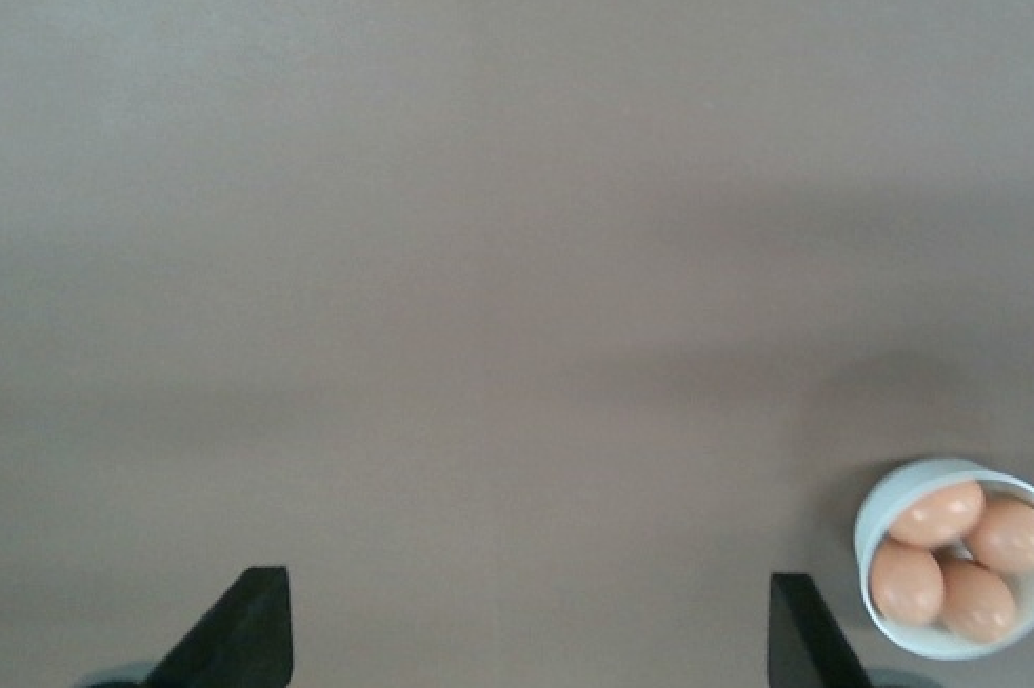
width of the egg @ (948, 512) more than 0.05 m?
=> Nope.
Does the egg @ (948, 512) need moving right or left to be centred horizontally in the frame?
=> Left.
